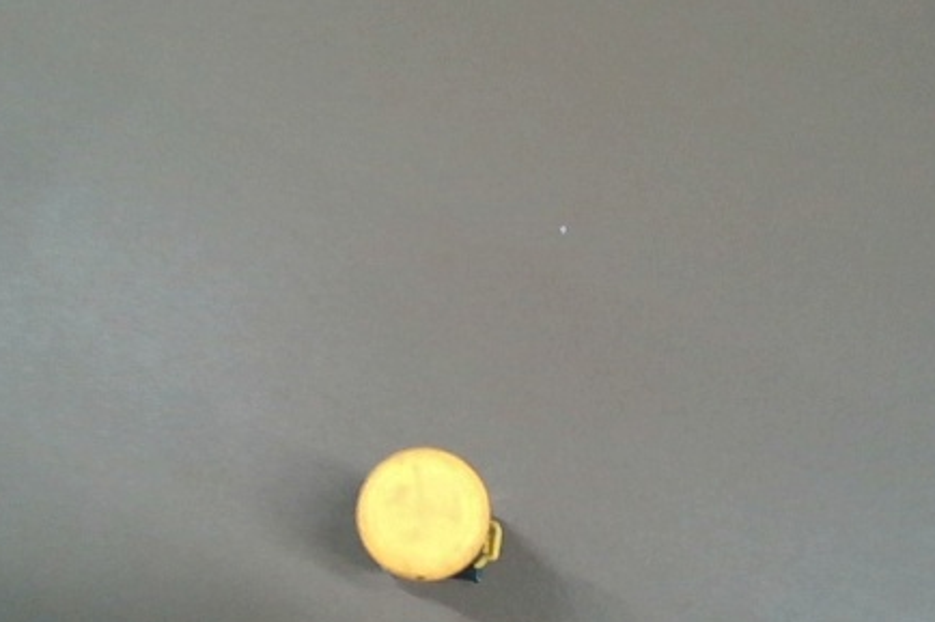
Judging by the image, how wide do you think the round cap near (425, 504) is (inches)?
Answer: 1.4 in
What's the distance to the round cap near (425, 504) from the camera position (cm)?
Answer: 21.8 cm
